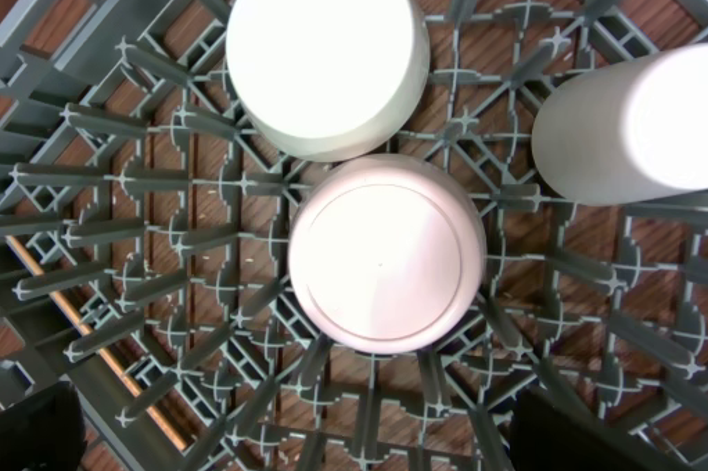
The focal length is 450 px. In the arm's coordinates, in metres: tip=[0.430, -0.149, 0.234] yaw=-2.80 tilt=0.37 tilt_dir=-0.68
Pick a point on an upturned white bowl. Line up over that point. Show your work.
Upturned white bowl: pixel (327, 65)
Going straight down, the gripper lands at: (350, 278)
Error right in the image ≈ -0.014 m
Error up in the image ≈ 0.109 m
Image right, in the arm's axes = (cos(yaw), sin(yaw)) = (cos(-2.80), sin(-2.80)) = (-0.942, -0.335)
Image up, in the arm's axes = (-sin(yaw), cos(yaw)) = (0.335, -0.942)
Move = error right * image right + error up * image up = -0.014 * (-0.942, -0.335) + 0.109 * (0.335, -0.942) = (0.050, -0.098) m
Target = tip + move = (0.430, -0.149) + (0.050, -0.098) = (0.480, -0.247) m
Distance to move = sqrt(0.050^2 + (-0.098)^2) = 0.110 m
Lined up before moving (within 0.02 m)? 0.110 >= 0.02, so no
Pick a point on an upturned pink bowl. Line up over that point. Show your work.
Upturned pink bowl: pixel (384, 252)
Going straight down, the gripper lands at: (350, 278)
Error right in the image ≈ 0.017 m
Error up in the image ≈ 0.014 m
Image right, in the arm's axes = (cos(yaw), sin(yaw)) = (cos(-2.80), sin(-2.80)) = (-0.942, -0.335)
Image up, in the arm's axes = (-sin(yaw), cos(yaw)) = (0.335, -0.942)
Move = error right * image right + error up * image up = 0.017 * (-0.942, -0.335) + 0.014 * (0.335, -0.942) = (-0.011, -0.019) m
Target = tip + move = (0.430, -0.149) + (-0.011, -0.019) = (0.419, -0.168) m
Distance to move = sqrt((-0.011)^2 + (-0.019)^2) = 0.022 m
Lined up before moving (within 0.02 m)? 0.022 >= 0.02, so no
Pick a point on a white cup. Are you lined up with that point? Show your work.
White cup: pixel (639, 121)
Going straight down, the gripper lands at: (350, 278)
Error right in the image ≈ 0.117 m
Error up in the image ≈ 0.075 m
Image right, in the arm's axes = (cos(yaw), sin(yaw)) = (cos(-2.80), sin(-2.80)) = (-0.942, -0.335)
Image up, in the arm's axes = (-sin(yaw), cos(yaw)) = (0.335, -0.942)
Move = error right * image right + error up * image up = 0.117 * (-0.942, -0.335) + 0.075 * (0.335, -0.942) = (-0.085, -0.110) m
Target = tip + move = (0.430, -0.149) + (-0.085, -0.110) = (0.345, -0.259) m
Distance to move = sqrt((-0.085)^2 + (-0.110)^2) = 0.139 m
Lined up (within 0.02 m)? 0.139 >= 0.02, so no
